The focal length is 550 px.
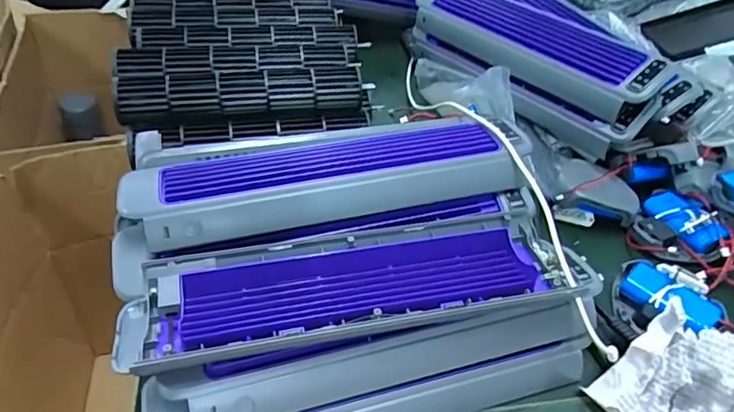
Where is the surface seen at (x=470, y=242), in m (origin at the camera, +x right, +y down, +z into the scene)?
(0.072, 0.026, 0.379)

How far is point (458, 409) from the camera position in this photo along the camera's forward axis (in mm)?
357

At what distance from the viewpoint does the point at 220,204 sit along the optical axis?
14.23 inches

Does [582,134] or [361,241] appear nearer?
[361,241]

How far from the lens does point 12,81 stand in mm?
1049

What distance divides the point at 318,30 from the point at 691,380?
447 millimetres

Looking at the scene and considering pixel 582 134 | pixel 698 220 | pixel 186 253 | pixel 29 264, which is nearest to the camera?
pixel 186 253

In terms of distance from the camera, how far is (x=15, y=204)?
80.5 cm

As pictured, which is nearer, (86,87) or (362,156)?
(362,156)

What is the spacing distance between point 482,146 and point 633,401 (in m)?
0.206

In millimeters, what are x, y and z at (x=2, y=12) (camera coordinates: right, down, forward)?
(-702, -373, 1053)

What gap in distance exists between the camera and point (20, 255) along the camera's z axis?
0.862 meters

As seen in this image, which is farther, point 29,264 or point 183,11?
point 29,264

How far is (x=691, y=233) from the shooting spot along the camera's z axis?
46.3 centimetres

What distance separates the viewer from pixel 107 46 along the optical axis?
1.025 meters

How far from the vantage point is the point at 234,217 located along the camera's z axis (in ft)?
1.191

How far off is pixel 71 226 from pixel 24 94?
1.280 feet

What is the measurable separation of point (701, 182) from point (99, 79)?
1.015 meters

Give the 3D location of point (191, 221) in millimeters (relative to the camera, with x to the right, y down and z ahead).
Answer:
(-114, 10, 356)

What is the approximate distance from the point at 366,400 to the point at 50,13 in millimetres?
1007

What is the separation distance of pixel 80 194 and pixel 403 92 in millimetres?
525

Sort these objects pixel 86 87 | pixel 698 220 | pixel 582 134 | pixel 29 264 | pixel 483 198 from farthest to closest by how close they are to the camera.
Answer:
pixel 86 87, pixel 29 264, pixel 582 134, pixel 698 220, pixel 483 198

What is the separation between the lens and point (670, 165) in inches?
19.94
